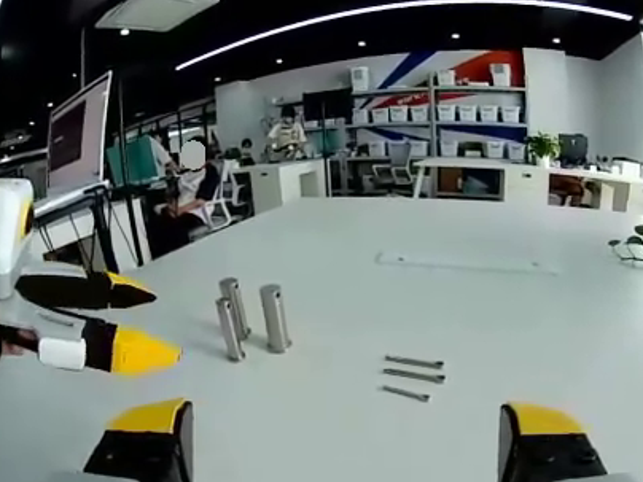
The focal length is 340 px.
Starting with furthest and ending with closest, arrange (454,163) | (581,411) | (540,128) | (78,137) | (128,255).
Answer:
(540,128) → (454,163) → (128,255) → (78,137) → (581,411)

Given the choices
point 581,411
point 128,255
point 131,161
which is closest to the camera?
point 581,411

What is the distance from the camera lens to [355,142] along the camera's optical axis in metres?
5.57

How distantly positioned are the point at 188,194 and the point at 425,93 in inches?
161.81

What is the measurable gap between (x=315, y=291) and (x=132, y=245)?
188.9cm

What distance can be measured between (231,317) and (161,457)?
0.22 metres

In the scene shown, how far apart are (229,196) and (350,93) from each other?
1.95 metres

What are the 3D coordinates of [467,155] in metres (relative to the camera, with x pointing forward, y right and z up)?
(4.664, 2.190, 1.324)

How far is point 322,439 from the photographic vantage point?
0.668 ft

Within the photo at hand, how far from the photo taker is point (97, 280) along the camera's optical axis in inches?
8.16

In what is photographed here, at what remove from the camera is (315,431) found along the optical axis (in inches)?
8.31

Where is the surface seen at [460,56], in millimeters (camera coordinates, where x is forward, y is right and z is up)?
(4610, 2254, 3069)

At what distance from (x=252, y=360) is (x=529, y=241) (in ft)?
1.84

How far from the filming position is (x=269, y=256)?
1.972 ft

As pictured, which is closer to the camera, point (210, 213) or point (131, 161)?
point (131, 161)

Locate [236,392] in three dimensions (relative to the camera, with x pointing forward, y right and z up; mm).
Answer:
(258, -72, -127)

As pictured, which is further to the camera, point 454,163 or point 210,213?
point 454,163

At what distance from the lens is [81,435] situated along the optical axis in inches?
7.53

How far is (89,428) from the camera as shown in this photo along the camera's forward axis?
0.658ft

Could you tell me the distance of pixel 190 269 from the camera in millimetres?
570

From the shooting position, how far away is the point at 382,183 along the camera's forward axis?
5030 mm

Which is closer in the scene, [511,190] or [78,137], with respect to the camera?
[78,137]

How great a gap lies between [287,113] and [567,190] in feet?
14.99
